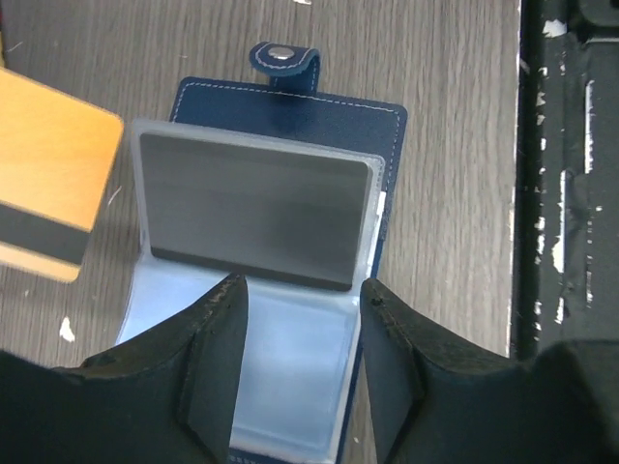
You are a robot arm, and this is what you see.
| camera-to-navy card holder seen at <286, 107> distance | 187 millimetres. |
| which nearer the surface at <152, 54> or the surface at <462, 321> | The surface at <462, 321>. |
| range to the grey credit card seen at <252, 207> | 165 millimetres. |
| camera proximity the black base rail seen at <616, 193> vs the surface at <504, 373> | The surface at <504, 373>. |
